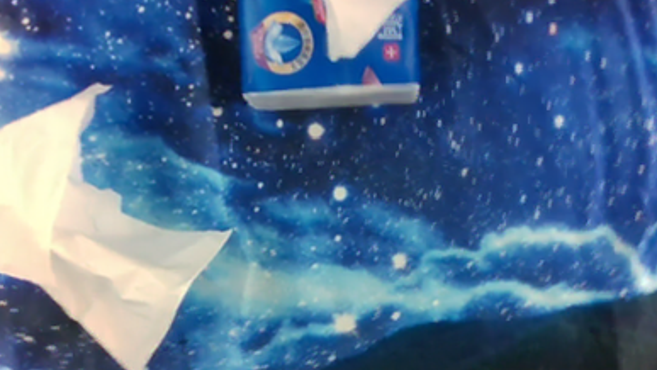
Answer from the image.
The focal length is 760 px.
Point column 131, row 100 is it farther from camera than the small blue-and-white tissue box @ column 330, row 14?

Yes

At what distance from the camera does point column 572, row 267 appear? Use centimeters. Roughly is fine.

About 43cm

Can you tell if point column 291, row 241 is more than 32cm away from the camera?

Yes

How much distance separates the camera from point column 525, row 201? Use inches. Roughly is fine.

About 17in

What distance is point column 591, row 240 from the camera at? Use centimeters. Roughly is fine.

About 43cm

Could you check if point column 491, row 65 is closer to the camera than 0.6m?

Yes

